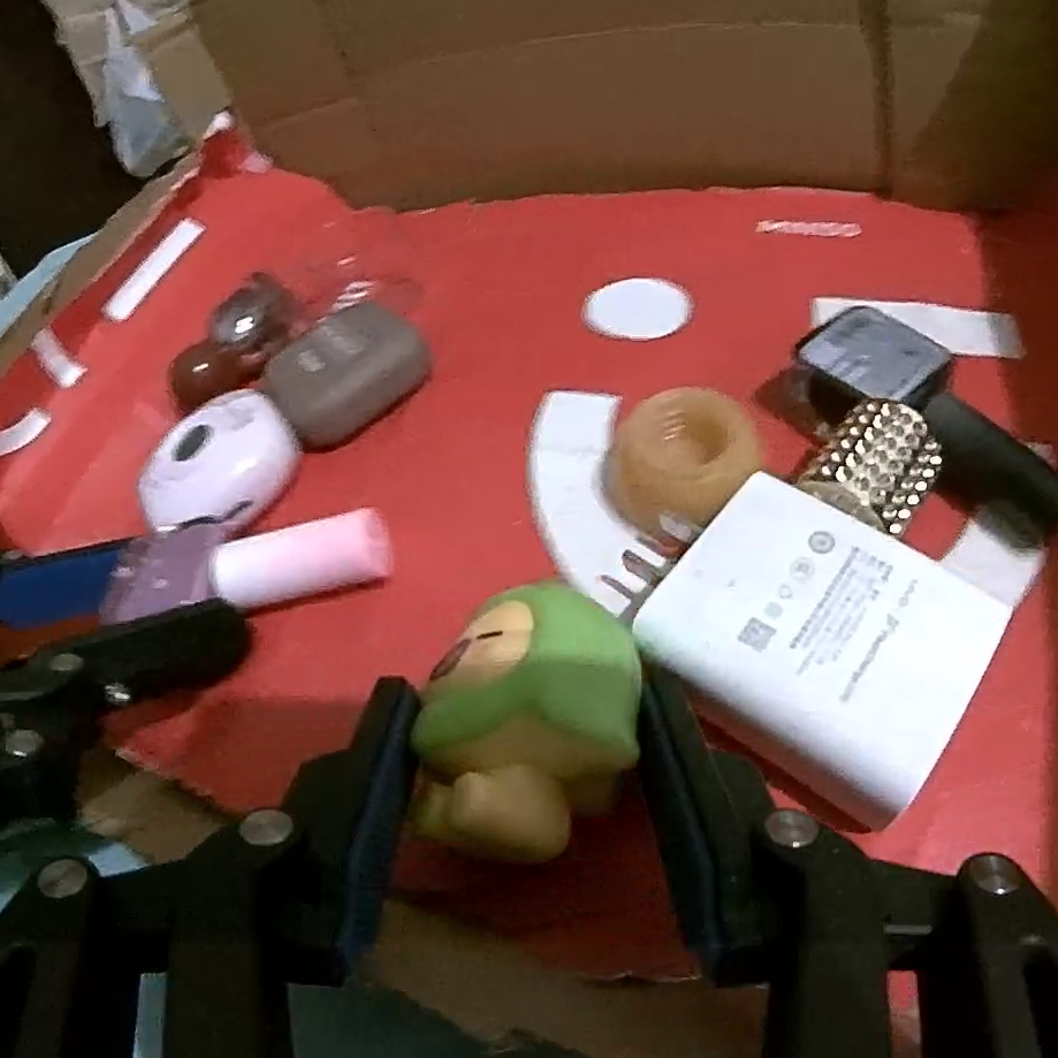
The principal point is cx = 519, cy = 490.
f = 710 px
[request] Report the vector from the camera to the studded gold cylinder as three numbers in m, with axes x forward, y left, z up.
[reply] (0.132, -0.073, 0.010)
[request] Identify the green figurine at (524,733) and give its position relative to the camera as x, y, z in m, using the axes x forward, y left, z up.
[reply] (0.098, 0.000, -0.031)
